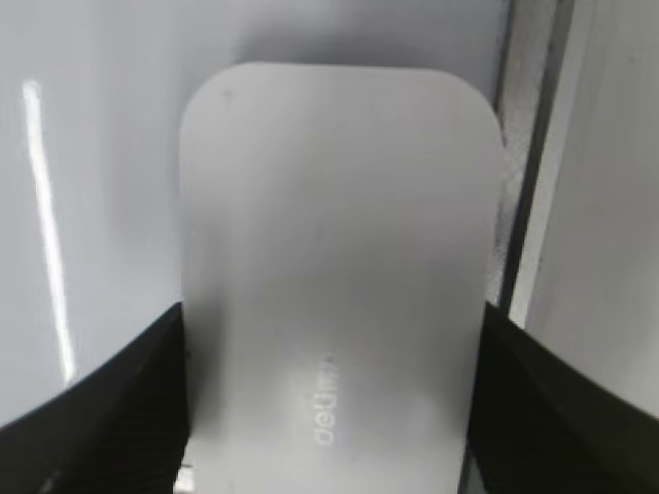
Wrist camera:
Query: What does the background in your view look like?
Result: It is made up of smooth, pale grey surfaces, with a dark line running down the right side.
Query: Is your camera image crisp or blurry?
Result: It is blurry, with soft edges and little fine detail.
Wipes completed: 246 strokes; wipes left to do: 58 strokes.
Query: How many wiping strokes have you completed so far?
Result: I have completed 246 strokes so far.
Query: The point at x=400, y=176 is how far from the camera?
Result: approximately 0.096 m
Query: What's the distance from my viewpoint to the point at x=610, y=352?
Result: approximately 0.155 m
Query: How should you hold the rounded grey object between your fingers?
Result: Grip both sides evenly and gently.
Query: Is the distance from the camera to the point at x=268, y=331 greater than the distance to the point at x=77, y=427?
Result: yep
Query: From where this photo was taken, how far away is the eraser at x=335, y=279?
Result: approximately 0.101 m
